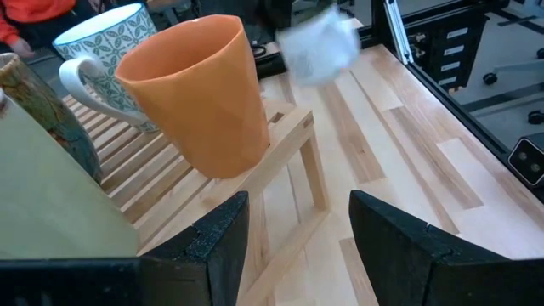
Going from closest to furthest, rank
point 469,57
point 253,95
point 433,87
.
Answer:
point 253,95 → point 433,87 → point 469,57

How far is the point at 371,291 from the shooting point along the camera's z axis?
29.3cm

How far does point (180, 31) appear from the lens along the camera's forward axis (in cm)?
20.1

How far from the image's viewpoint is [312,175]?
0.320 meters

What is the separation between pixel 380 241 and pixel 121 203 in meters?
0.219

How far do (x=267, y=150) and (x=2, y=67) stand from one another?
19.3 centimetres

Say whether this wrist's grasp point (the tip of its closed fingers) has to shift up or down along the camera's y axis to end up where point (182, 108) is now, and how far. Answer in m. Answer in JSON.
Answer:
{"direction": "up", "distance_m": 0.047}

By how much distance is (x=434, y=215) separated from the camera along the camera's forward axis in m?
0.333

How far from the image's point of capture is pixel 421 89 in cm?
50.3

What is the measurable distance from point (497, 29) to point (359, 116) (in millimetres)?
2573

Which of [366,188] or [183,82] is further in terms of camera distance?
[366,188]

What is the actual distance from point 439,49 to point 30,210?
2.645ft

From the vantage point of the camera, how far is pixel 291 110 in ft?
0.873

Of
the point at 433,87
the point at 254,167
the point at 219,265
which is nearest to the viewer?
the point at 219,265

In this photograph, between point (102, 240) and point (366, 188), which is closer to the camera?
point (102, 240)

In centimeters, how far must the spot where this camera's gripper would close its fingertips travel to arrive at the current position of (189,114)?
9.6

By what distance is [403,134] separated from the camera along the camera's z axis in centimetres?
43.7

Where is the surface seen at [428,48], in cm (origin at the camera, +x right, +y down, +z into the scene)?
(38.0, -26.3, 67.0)

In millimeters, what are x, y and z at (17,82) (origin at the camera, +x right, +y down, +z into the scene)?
(-169, -48, 179)

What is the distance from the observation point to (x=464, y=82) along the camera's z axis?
2.454ft

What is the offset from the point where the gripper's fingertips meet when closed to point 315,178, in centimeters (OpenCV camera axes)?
(3.8, 0.7, 21.3)

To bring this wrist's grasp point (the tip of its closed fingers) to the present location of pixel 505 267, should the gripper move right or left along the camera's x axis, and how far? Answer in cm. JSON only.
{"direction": "right", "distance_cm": 2.6}

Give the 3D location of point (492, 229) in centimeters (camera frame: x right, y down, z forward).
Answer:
(24.4, 8.2, 30.4)

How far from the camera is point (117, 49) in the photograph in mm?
229

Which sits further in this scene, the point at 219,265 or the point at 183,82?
the point at 183,82

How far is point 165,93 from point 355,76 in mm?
510
